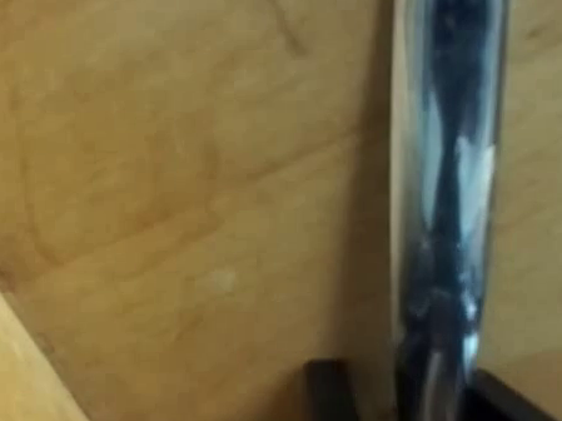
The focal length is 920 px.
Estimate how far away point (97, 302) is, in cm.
16.8
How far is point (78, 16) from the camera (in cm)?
14.4
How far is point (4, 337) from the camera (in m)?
0.17
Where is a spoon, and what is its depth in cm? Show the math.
Position in the image: (452, 92)
Endpoints: (391, 200), (489, 206)
Size in the image = √((489 − 391)² + (206 − 200)²) = 98 px
Real size ≈ 1.4 cm
Distance = focal length × real size ÷ size in the image = 920 × 1.4 ÷ 98 = 13.1 cm
